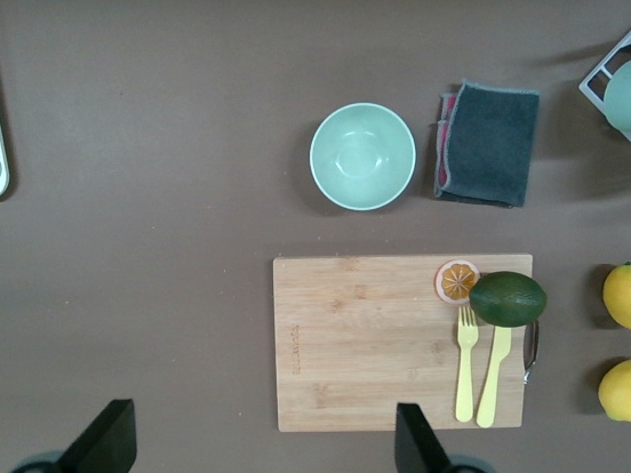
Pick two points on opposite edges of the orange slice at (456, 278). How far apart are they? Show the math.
Real size: about 5.6 cm
Opposite edges: (446, 300), (465, 260)
Apparent size = sqrt((465 - 446)^2 + (300 - 260)^2) = 44 px
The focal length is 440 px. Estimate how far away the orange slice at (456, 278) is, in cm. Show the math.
Distance = focal length * real size / apparent size = 440 * 5.6 / 44 = 56.0 cm
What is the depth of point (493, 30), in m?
0.53
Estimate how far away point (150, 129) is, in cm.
55.2
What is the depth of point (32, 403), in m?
0.61
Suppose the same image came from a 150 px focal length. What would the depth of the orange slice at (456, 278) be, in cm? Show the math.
Distance = focal length * real size / apparent size = 150 * 5.6 / 44 = 19.1 cm
